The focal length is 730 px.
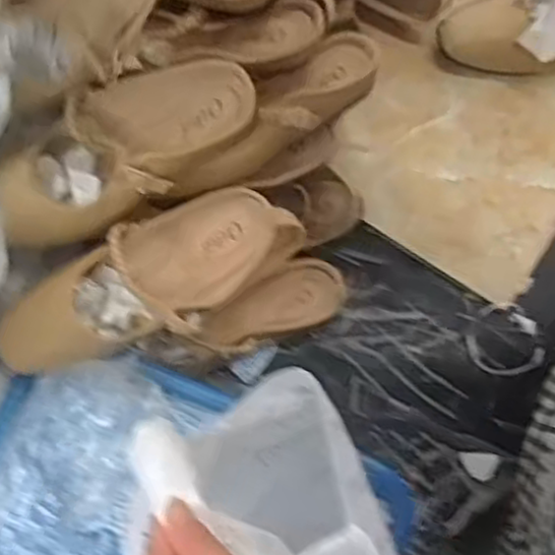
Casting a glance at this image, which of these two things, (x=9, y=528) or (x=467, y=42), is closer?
(x=9, y=528)

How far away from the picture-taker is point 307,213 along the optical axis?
0.68 meters

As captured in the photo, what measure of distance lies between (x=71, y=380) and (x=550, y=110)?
0.53 m

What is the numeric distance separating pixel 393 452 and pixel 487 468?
7.9cm

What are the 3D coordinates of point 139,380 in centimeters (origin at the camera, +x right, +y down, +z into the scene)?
(-11.2, 8.3, 57.8)

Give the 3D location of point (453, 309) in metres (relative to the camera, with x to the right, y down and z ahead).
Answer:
(0.154, 0.029, 0.707)

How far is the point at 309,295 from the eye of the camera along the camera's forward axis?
670 millimetres

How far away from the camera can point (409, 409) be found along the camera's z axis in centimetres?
68.2

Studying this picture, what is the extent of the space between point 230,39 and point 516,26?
0.968 feet

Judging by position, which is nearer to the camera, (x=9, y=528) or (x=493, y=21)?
(x=9, y=528)

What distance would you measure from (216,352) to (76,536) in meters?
0.19

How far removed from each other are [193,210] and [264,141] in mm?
76

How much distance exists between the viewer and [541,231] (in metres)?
0.73

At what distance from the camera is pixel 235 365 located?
67.8 cm

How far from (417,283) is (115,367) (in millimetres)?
297

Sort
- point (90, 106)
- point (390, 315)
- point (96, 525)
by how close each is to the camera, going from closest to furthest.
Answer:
point (90, 106) < point (96, 525) < point (390, 315)

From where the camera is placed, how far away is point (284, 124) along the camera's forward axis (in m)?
0.56

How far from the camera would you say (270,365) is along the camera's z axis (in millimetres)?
683

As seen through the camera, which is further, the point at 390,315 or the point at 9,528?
the point at 390,315

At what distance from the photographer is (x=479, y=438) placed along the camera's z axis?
68.0 cm

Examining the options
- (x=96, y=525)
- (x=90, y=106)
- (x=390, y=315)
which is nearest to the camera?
(x=90, y=106)

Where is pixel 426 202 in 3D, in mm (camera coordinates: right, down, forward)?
(133, -70, 721)

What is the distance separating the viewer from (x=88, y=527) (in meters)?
0.57
